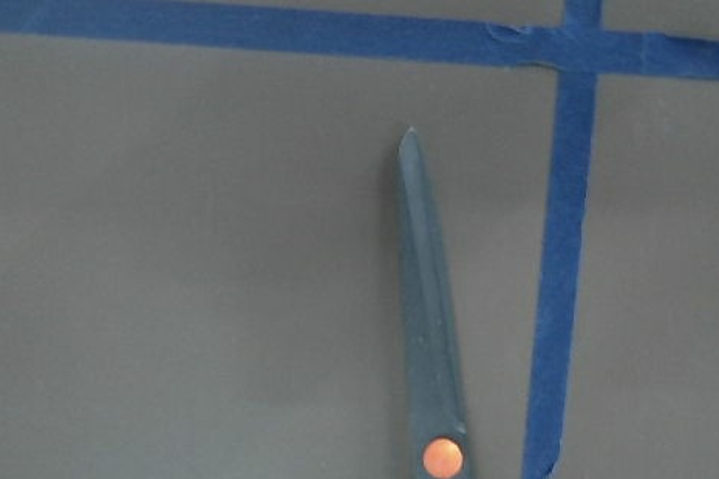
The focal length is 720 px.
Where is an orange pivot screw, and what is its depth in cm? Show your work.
Pixel: (441, 456)
Endpoints: (422, 458), (463, 458)
Size in pixels = 463 - 422 = 41 px
Real size: about 1.0 cm
Distance from the camera = focal length * real size / size in pixels = 720 * 1.0 / 41 = 17.6 cm
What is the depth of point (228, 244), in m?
0.18
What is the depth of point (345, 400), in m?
0.18
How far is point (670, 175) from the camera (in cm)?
17.8
